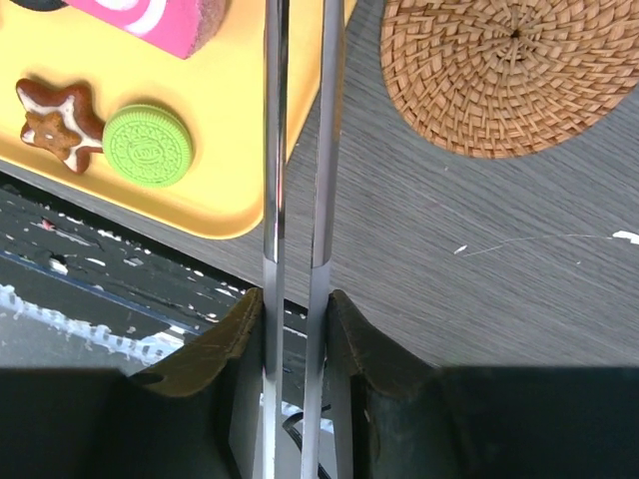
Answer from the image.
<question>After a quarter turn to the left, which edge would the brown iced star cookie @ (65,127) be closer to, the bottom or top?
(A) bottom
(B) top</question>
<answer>A</answer>
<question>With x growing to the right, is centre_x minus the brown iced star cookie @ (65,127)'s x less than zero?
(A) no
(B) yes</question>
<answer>A</answer>
